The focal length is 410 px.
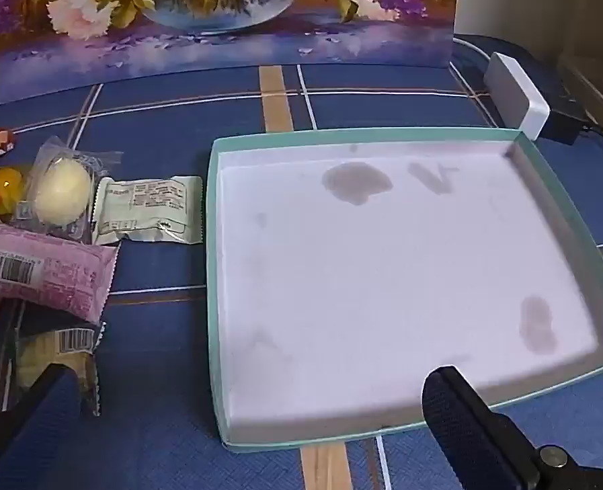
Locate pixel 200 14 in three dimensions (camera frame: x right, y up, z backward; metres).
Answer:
(-0.105, 0.259, -0.400)

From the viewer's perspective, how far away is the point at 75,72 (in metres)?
0.417

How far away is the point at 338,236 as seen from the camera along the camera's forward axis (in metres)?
0.303

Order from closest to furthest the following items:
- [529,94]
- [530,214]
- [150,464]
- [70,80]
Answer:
[150,464] → [530,214] → [529,94] → [70,80]

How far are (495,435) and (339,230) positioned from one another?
9.40 inches

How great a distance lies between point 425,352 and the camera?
9.89 inches

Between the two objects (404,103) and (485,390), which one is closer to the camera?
(485,390)

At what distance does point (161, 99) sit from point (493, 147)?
1.142ft

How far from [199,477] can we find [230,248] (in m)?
0.159

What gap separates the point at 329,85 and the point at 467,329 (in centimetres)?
29.6

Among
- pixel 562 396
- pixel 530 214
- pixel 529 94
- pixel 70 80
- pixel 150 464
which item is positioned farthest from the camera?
pixel 70 80

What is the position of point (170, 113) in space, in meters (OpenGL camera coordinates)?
(-0.132, 0.136, -0.394)

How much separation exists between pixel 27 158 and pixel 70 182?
132 millimetres

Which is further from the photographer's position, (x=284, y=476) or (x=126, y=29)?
(x=126, y=29)

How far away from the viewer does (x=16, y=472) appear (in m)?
0.059

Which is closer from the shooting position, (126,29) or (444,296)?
(444,296)

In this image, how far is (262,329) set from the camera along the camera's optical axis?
257 mm

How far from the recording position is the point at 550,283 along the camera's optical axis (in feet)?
0.936

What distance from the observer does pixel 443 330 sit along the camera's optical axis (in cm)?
26.1

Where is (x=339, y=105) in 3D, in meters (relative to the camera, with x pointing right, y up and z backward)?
(0.042, 0.143, -0.408)

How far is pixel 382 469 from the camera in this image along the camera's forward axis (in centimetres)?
20.8

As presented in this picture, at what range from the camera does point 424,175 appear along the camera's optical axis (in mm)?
346

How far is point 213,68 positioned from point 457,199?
310 millimetres
